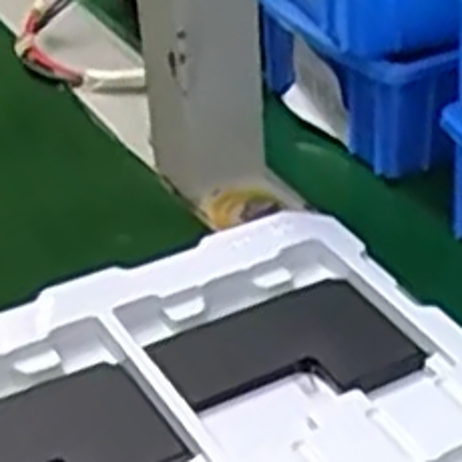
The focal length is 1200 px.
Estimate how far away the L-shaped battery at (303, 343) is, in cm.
45.8
